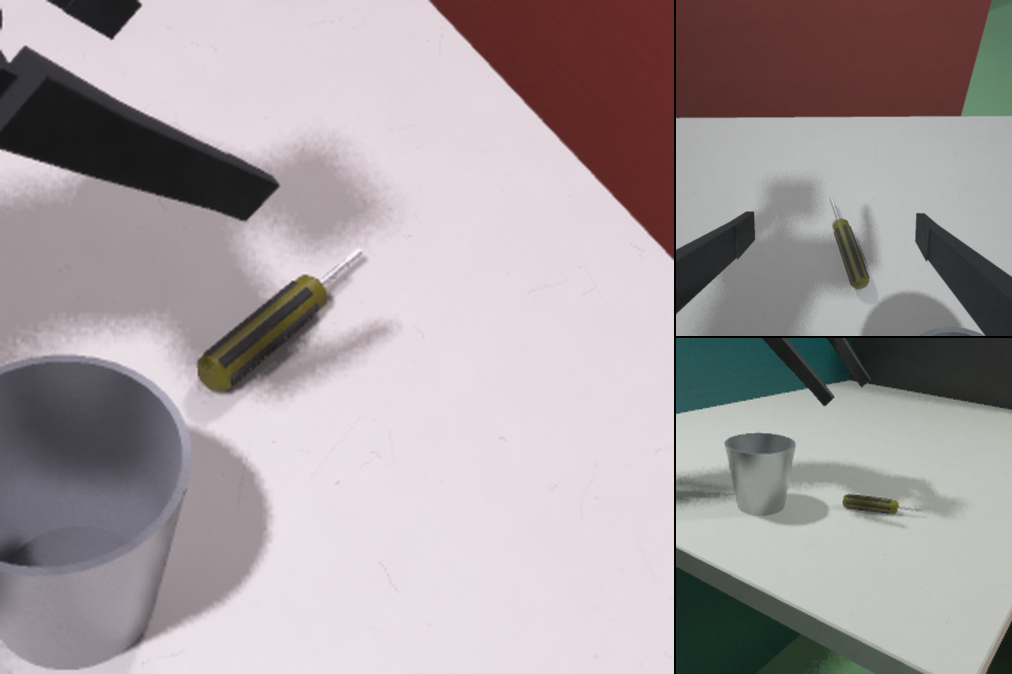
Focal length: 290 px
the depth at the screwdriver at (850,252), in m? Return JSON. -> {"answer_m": 0.293}
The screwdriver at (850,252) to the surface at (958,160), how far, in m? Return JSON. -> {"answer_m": 0.182}
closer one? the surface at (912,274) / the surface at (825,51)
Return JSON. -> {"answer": "surface at (912,274)"}
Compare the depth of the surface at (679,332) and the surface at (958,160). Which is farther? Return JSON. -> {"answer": "surface at (958,160)"}
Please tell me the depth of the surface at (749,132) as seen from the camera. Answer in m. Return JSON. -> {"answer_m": 0.443}
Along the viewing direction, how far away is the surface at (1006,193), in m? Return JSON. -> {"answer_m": 0.331}
